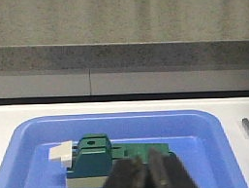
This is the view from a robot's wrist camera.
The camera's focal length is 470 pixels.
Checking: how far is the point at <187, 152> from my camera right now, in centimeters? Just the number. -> 59.5
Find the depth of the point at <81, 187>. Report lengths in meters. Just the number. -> 0.534
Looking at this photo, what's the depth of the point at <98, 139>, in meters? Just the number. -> 0.539
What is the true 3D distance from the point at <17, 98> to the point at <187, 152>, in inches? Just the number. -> 11.5
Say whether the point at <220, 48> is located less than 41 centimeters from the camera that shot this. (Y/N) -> N
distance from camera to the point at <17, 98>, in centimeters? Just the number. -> 74.1
